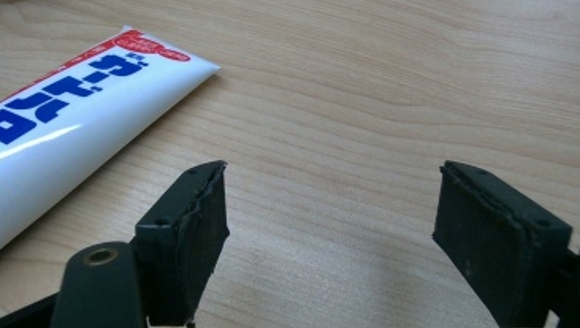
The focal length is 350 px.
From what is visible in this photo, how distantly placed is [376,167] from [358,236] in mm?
32

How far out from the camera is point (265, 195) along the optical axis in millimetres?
140

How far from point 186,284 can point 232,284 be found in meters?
0.06

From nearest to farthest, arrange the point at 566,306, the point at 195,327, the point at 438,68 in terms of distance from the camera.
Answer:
the point at 566,306 < the point at 195,327 < the point at 438,68

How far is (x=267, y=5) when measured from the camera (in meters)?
0.20

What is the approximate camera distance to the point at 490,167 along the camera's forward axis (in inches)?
5.62

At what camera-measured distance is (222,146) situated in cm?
15.3

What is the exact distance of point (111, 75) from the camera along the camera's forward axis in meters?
0.15

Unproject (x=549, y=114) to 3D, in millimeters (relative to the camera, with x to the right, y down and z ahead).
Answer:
(121, -23, 155)

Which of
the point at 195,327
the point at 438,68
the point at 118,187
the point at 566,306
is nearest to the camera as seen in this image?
the point at 566,306

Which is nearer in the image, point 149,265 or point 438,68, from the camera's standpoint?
point 149,265

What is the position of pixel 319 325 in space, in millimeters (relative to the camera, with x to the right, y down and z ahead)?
(10, 54, 115)

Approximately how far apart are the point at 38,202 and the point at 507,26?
0.24 metres

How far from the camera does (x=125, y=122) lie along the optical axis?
14.2 cm

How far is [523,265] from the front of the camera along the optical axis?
0.07 m

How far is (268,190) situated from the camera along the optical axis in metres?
0.14

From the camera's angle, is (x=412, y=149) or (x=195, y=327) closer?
(x=195, y=327)

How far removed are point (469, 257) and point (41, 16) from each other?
0.809 feet

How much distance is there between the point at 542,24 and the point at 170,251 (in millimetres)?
224

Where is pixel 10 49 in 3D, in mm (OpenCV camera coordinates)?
(-150, -61, 188)

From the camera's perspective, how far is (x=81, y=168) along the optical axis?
134mm

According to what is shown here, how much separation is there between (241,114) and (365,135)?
0.06m

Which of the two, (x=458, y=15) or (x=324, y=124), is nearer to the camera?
(x=324, y=124)
